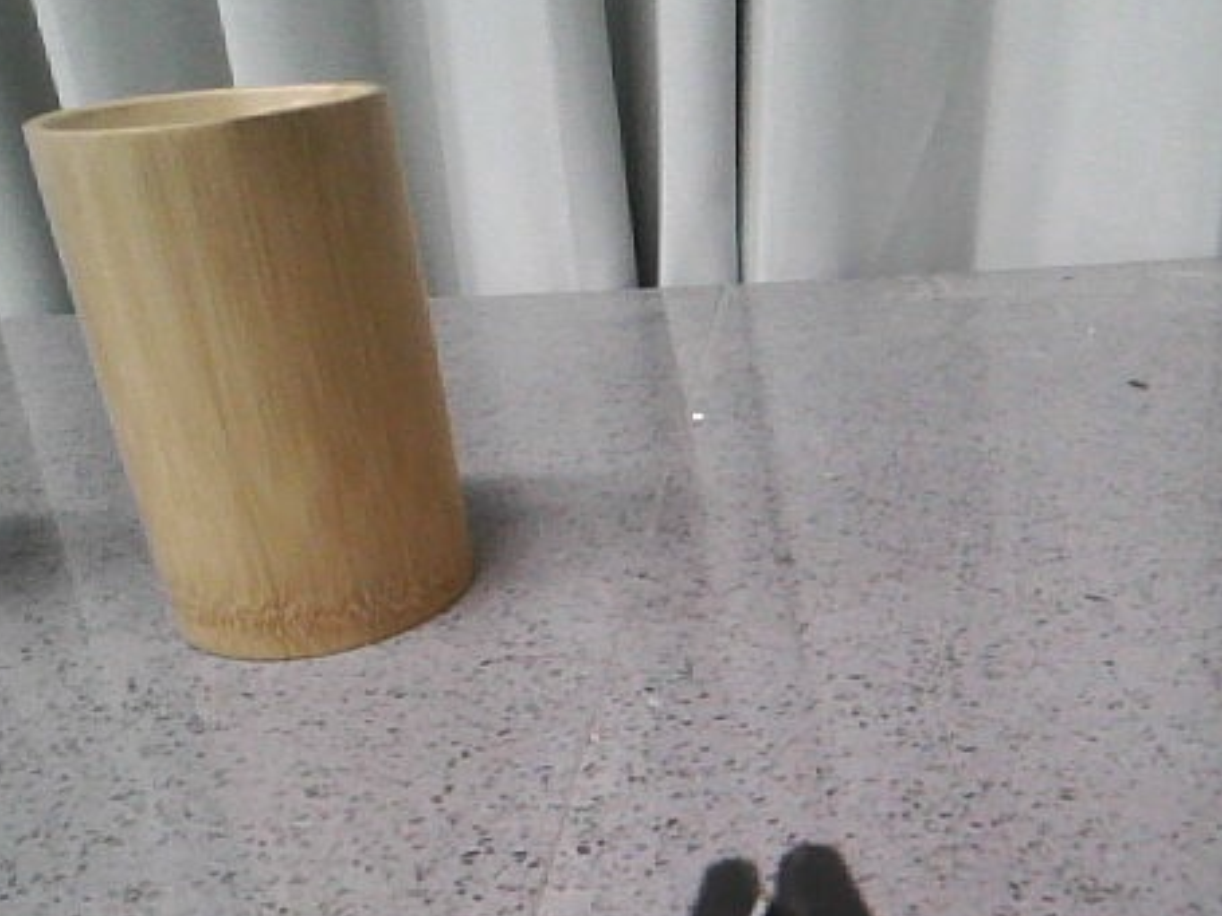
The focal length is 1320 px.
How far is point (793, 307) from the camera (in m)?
0.613
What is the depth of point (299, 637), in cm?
33.2
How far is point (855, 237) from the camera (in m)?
0.665
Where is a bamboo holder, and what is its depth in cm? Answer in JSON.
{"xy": [253, 366], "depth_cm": 30.1}
